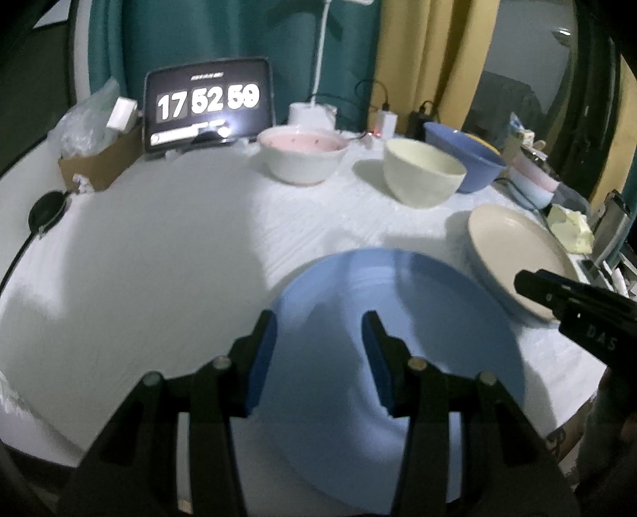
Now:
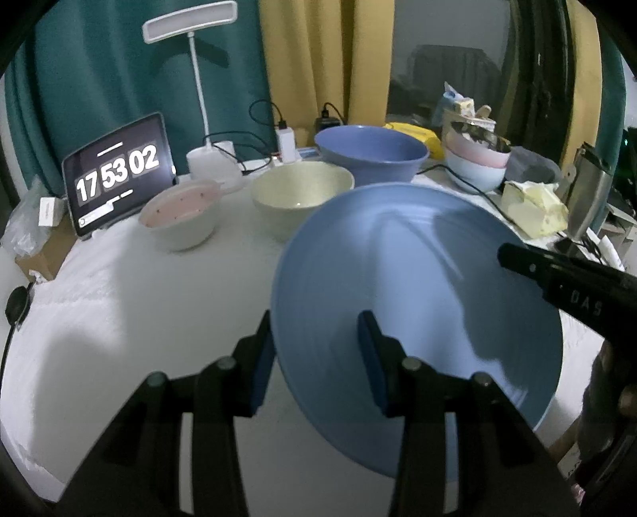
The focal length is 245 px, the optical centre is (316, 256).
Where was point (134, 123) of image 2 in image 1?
[240, 60]
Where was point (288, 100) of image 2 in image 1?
[390, 88]
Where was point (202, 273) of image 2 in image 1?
[326, 208]
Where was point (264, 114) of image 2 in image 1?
[363, 94]
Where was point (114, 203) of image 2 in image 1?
[199, 129]
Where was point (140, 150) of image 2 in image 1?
[241, 87]
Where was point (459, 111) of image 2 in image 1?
[522, 139]
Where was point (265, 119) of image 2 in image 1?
[363, 99]
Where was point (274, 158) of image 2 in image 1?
[368, 134]
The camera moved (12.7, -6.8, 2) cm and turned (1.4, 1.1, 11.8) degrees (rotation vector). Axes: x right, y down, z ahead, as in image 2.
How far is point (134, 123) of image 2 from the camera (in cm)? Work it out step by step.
Same point in image 1: (240, 60)
Lens distortion: too large to triangulate
Estimated depth ≈ 32.2 cm
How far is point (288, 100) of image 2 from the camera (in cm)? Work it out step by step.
Same point in image 1: (390, 88)
Lens distortion: too large to triangulate
Estimated depth ≈ 40.0 cm
